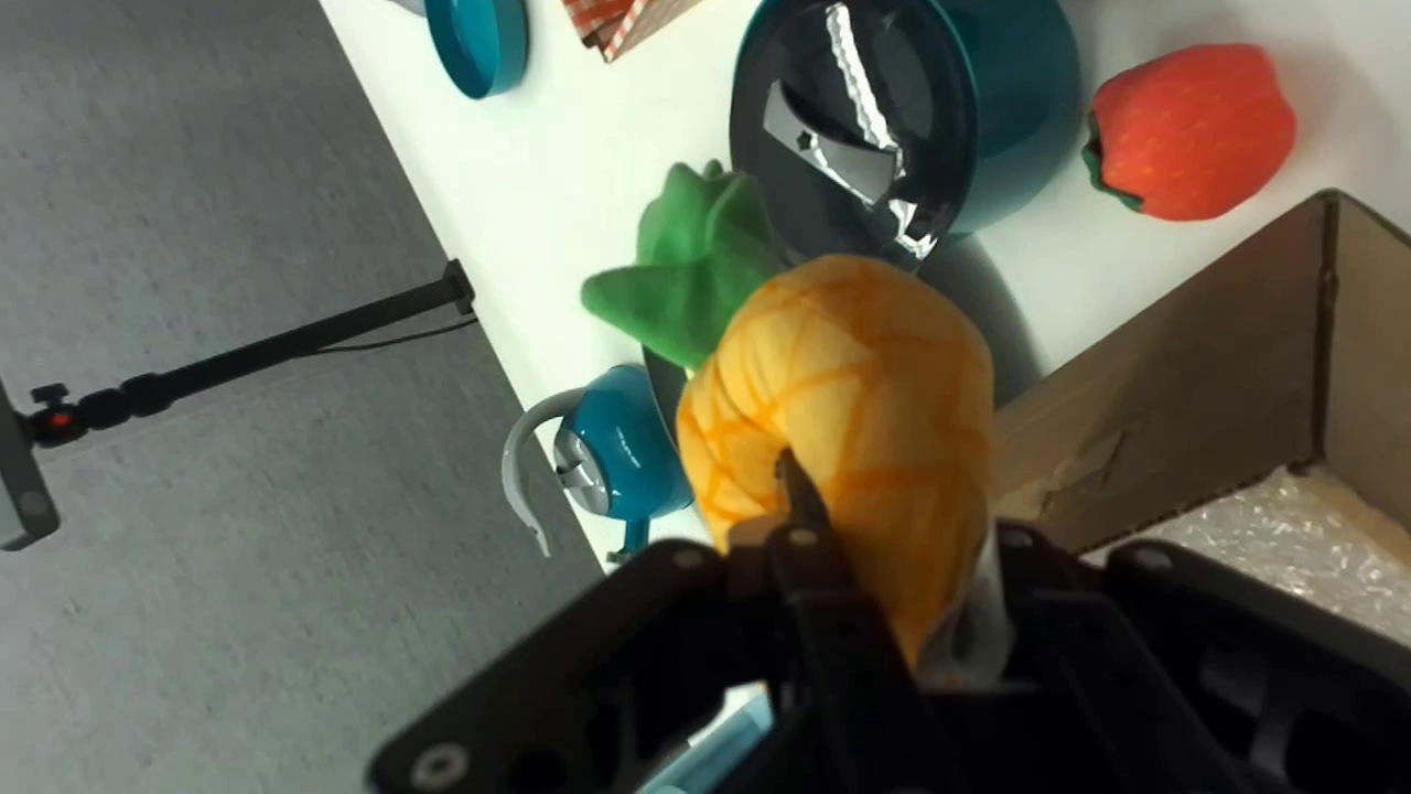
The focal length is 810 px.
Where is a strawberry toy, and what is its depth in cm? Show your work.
Pixel: (1197, 133)
Edges: (1158, 57), (1220, 215)
Apparent span = sqrt((1220 - 1158)^2 + (215 - 57)^2) = 170 px
True span ≈ 5.3 cm
Distance = focal length * true span / apparent span = 810 * 5.3 / 170 = 25.3 cm
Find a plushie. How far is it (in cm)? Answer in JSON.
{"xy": [848, 386], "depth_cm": 14.4}
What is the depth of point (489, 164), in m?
0.687
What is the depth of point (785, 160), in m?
0.306
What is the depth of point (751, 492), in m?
0.168
